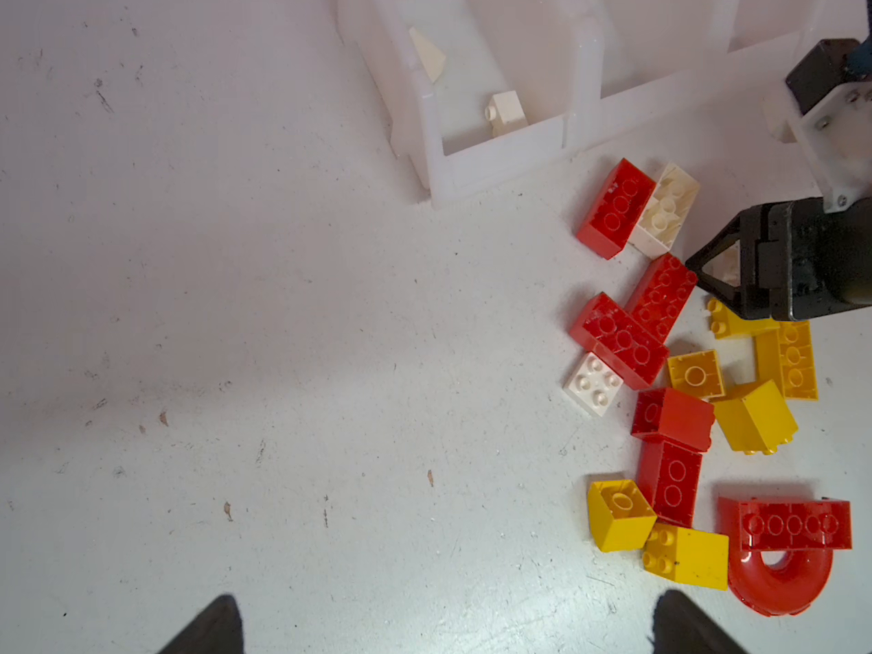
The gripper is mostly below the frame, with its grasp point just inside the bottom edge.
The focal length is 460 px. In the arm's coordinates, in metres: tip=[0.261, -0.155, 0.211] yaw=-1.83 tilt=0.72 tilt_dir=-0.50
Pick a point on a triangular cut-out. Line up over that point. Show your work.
Triangular cut-out: pixel (720, 265)
Spot straight below the gripper: (368, 529)
Error right in the image ≈ 0.249 m
Error up in the image ≈ 0.170 m
Image right, in the arm's axes = (cos(yaw), sin(yaw)) = (cos(-1.83), sin(-1.83)) = (-0.256, -0.967)
Image up, in the arm's axes = (-sin(yaw), cos(yaw)) = (0.967, -0.256)
Move = error right × image right + error up × image up = 0.249 × (-0.256, -0.967) + 0.170 × (0.967, -0.256) = (0.101, -0.284) m
New position = tip + move = (0.261, -0.155) + (0.101, -0.284) = (0.362, -0.439) m
Length of the move = √(0.101² + (-0.284)²) = 0.301 m
Lined up before moving (within 0.02 m)? 0.301 ≥ 0.02, so no
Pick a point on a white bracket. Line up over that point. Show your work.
White bracket: pixel (842, 138)
Spot straight below the gripper: (368, 529)
Error right in the image ≈ 0.266 m
Error up in the image ≈ 0.213 m
Image right, in the arm's axes = (cos(yaw), sin(yaw)) = (cos(-1.83), sin(-1.83)) = (-0.256, -0.967)
Image up, in the arm's axes = (-sin(yaw), cos(yaw)) = (0.967, -0.256)
Move = error right × image right + error up × image up = 0.266 × (-0.256, -0.967) + 0.213 × (0.967, -0.256) = (0.138, -0.312) m
New position = tip + move = (0.261, -0.155) + (0.138, -0.312) = (0.399, -0.467) m
Length of the move = √(0.138² + (-0.312)²) = 0.341 m
Lined up before moving (within 0.02 m)? 0.341 ≥ 0.02, so no
